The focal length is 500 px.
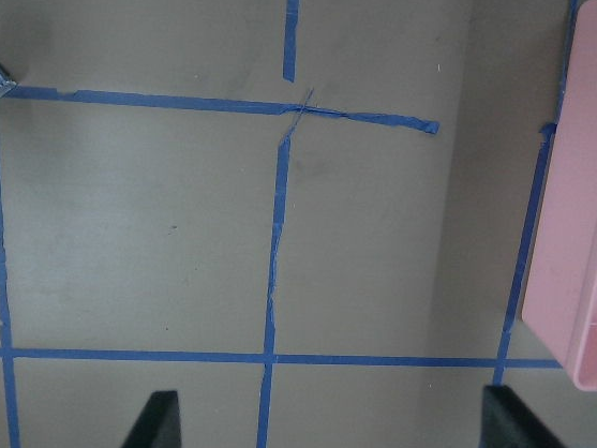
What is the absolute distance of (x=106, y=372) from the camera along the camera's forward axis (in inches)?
18.56

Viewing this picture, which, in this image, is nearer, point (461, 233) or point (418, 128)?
point (418, 128)

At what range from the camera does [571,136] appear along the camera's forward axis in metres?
0.423

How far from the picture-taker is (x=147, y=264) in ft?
1.467

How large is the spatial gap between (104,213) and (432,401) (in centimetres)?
37.0

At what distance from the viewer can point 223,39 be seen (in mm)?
403

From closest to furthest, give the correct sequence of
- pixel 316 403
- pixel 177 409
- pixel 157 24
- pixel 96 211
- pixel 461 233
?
pixel 177 409, pixel 157 24, pixel 96 211, pixel 461 233, pixel 316 403

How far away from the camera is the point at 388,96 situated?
428mm

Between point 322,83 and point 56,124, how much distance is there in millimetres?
224

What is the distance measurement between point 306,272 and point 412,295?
0.347 feet

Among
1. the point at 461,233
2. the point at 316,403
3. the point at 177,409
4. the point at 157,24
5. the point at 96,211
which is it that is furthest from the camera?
the point at 316,403

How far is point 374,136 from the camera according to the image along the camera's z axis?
1.430 ft

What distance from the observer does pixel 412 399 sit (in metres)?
0.511

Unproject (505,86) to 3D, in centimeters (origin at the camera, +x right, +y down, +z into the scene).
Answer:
(18.0, -12.0, 43.4)

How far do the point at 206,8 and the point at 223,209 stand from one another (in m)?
0.167

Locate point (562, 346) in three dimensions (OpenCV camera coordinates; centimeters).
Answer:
(22.0, 10.3, 41.9)

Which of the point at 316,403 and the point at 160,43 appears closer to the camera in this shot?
the point at 160,43

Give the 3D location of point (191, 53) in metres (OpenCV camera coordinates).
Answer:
(-0.088, -0.140, 0.404)

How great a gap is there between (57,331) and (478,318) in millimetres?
402

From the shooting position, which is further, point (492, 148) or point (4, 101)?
point (492, 148)

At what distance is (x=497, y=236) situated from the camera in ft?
1.547

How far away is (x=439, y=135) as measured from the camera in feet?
1.447
